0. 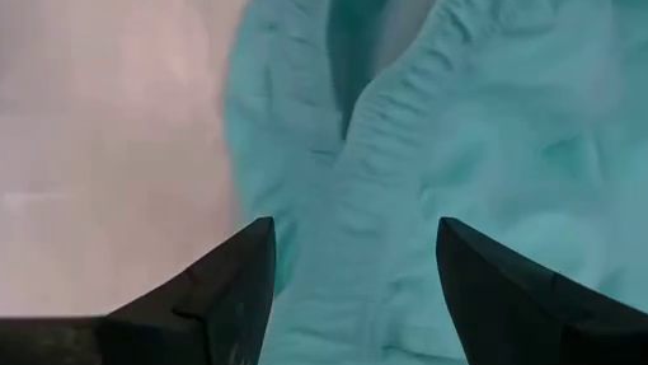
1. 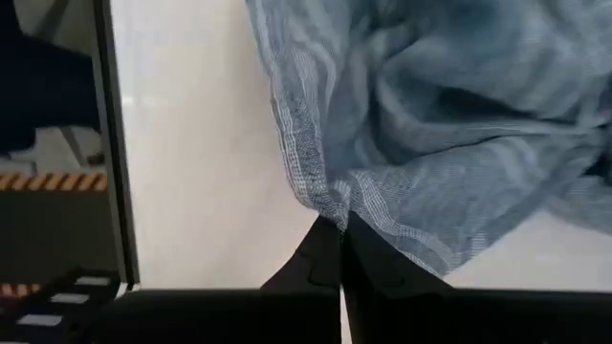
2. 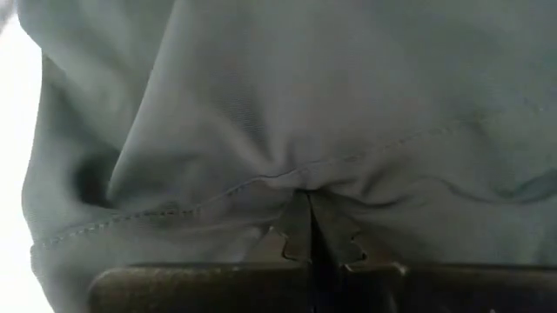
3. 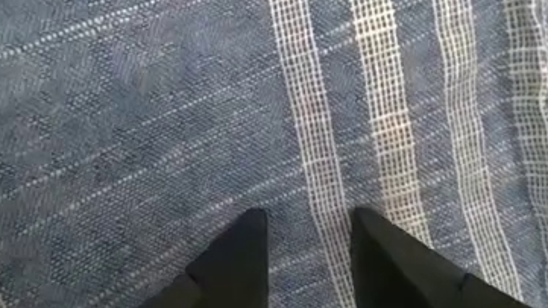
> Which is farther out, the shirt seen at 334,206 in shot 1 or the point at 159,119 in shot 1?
the point at 159,119 in shot 1
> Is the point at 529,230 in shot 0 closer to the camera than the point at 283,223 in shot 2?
no
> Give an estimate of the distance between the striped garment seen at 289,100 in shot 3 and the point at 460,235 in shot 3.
about 5.3cm
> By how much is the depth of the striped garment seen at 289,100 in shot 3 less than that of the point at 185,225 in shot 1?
14.3cm
